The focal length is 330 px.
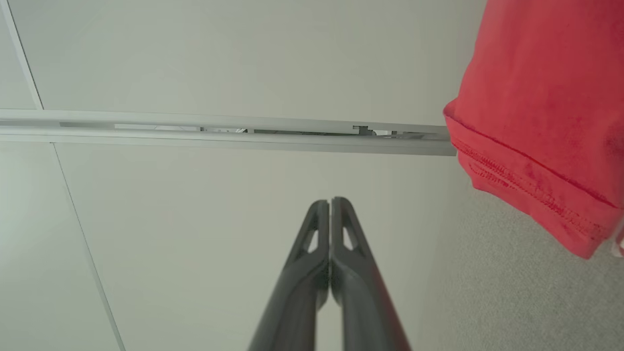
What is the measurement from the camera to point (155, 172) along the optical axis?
62.6cm

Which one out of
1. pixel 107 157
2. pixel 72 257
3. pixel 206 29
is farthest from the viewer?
pixel 72 257

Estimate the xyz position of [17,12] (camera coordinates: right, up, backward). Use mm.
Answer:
(-470, 260, -529)

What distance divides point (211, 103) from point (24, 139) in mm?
373

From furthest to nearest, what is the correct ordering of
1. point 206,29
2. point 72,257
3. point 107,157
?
point 72,257 → point 107,157 → point 206,29

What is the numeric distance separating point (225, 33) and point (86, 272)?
0.625 metres

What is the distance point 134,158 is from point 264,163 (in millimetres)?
241

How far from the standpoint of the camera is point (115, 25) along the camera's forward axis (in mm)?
518

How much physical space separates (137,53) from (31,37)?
189 mm

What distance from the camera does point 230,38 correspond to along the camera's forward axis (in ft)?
1.679

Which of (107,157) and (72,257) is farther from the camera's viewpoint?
(72,257)

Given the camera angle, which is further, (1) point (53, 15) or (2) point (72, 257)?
(2) point (72, 257)

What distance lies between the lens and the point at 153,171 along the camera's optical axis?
0.626m

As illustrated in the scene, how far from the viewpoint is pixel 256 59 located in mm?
521

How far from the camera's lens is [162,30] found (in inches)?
20.14

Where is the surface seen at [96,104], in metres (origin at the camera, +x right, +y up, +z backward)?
(-0.369, 0.121, -0.576)

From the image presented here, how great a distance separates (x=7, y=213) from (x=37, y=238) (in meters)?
0.076

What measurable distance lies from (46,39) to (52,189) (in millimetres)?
290

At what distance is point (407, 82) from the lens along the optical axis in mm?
532

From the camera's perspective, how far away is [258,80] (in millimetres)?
536

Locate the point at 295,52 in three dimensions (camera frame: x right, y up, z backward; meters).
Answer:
(-0.026, 0.190, -0.512)

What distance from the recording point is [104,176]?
2.105 feet
